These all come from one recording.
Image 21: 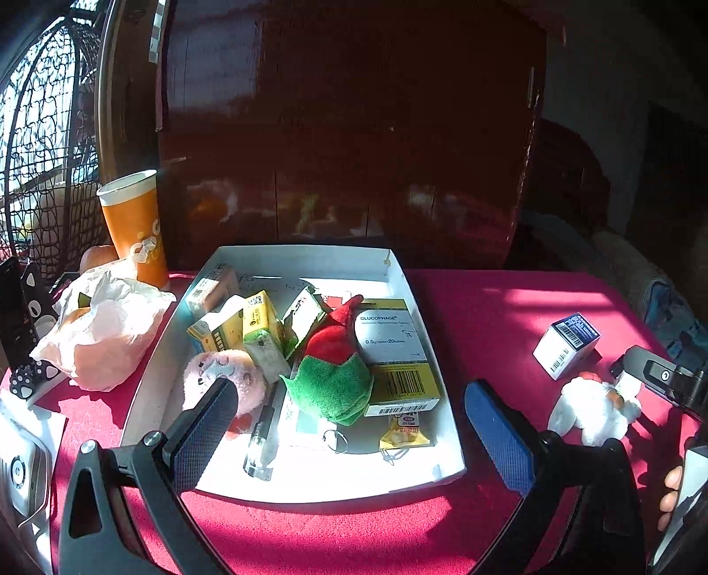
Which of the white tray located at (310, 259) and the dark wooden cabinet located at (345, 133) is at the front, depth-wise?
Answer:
dark wooden cabinet
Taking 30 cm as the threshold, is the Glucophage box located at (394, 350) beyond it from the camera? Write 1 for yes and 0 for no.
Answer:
0
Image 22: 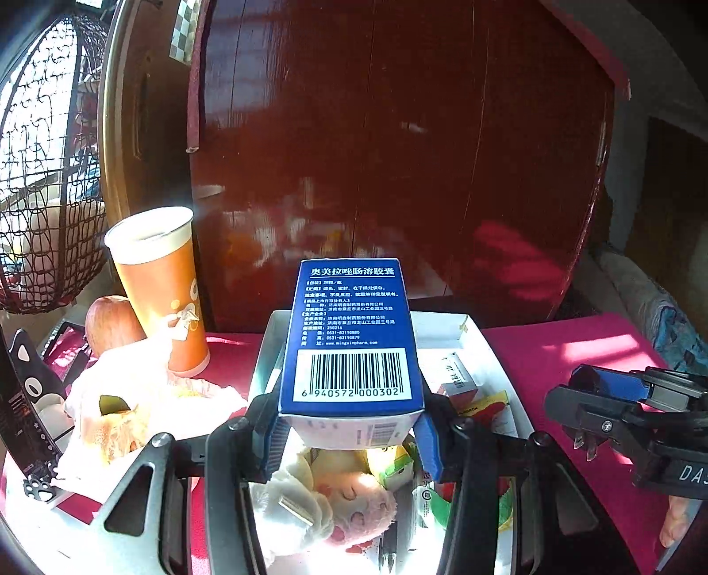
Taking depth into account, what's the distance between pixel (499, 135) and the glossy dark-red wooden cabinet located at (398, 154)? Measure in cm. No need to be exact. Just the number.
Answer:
12
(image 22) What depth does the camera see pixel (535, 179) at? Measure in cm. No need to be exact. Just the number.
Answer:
26
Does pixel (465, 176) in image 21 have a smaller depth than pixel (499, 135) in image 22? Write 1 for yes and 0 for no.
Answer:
0
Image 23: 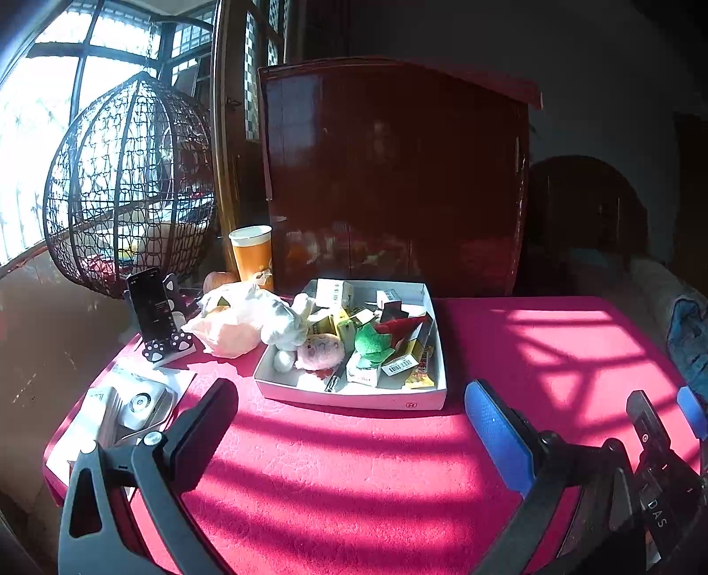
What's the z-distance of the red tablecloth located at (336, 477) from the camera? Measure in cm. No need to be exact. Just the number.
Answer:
25
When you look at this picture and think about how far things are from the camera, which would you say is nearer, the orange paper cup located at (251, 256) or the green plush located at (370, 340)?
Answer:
green plush
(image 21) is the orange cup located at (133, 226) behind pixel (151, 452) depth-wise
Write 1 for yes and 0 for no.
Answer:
1
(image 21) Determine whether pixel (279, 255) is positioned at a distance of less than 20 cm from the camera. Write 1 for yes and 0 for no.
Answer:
0
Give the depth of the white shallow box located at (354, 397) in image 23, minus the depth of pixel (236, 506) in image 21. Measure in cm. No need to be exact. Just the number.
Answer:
17
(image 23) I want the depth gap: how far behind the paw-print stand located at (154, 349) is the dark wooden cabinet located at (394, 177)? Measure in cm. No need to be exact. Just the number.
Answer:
10
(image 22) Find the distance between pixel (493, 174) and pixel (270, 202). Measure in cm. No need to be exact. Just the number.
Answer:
24
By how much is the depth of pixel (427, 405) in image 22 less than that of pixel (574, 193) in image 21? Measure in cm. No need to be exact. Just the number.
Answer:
148
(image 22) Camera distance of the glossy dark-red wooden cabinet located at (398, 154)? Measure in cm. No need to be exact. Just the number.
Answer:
23
